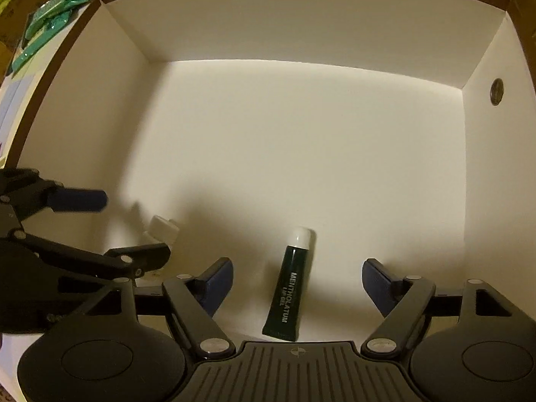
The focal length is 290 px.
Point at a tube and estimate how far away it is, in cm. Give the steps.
Location: (288, 286)
Opposite edges: (277, 281), (306, 286)
Size in pixels = sqrt((306 - 277)^2 + (286 - 281)^2) = 29 px
Actual size: about 2.0 cm
Distance from the camera = focal length * actual size / size in pixels = 290 * 2.0 / 29 = 20.0 cm
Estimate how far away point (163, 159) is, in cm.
23.7
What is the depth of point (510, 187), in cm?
13.0
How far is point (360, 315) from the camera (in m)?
0.19
